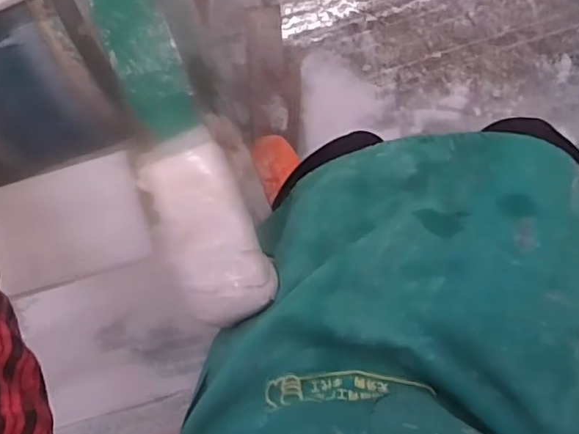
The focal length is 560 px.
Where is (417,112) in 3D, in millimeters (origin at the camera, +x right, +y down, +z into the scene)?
(269, -220, 1186)

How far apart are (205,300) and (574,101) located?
39.49 inches

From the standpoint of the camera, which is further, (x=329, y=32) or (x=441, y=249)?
(x=329, y=32)

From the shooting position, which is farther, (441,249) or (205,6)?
(205,6)

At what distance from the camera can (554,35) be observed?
1144 millimetres

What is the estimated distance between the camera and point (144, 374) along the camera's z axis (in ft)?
4.098

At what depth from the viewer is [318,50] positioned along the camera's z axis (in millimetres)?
1181

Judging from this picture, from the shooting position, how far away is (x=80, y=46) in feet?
1.721

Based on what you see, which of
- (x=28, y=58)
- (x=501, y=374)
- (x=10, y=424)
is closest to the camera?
(x=10, y=424)

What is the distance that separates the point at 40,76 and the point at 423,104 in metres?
0.851

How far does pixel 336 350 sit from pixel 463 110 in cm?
83.8

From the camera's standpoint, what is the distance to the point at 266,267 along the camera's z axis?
48.2cm

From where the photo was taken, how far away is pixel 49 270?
510 millimetres

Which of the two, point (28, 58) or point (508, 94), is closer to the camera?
point (28, 58)

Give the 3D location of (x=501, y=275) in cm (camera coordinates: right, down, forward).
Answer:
(17.5, 4.8, 46.5)

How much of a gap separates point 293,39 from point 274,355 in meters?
0.867

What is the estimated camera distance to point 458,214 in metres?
0.504

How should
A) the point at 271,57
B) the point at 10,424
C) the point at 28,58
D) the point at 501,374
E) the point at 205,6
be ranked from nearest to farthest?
the point at 10,424 < the point at 501,374 < the point at 28,58 < the point at 271,57 < the point at 205,6

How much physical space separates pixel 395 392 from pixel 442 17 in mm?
913

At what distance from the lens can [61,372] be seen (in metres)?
1.216

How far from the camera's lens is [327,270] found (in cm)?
48.0

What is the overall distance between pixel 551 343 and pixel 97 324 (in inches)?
40.43

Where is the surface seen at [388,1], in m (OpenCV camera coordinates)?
(0.204, -0.446, 1.165)
